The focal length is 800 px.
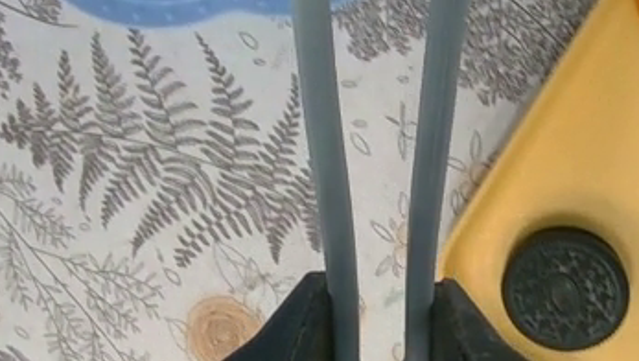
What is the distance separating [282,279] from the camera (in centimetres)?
33.5

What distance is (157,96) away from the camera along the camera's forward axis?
1.099 feet

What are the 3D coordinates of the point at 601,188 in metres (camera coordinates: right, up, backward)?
(0.102, -0.003, -0.280)

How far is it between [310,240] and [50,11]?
145 mm

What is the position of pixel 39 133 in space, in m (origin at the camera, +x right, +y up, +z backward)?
(-0.121, 0.020, -0.359)

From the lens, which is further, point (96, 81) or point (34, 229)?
point (34, 229)

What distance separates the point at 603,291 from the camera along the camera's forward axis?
0.904 feet

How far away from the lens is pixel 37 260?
37.5 centimetres

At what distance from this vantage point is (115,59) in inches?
13.30

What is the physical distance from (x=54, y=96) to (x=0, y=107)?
0.029m

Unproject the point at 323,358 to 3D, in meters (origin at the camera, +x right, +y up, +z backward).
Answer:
(0.001, -0.025, -0.110)

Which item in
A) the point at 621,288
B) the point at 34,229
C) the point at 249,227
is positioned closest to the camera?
the point at 621,288

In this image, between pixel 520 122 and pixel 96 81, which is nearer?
pixel 520 122

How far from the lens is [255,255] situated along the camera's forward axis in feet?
1.105

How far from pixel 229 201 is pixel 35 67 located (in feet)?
0.336

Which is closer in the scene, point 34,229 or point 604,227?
point 604,227

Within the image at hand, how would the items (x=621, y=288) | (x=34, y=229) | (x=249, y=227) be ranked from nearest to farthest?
1. (x=621, y=288)
2. (x=249, y=227)
3. (x=34, y=229)

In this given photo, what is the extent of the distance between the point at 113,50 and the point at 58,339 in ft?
0.461

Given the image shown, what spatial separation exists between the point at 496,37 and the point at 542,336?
11.1 centimetres

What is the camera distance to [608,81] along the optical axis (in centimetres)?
27.1

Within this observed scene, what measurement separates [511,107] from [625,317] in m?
0.086

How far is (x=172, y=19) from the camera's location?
0.302 m

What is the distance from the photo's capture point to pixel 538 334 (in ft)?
0.944
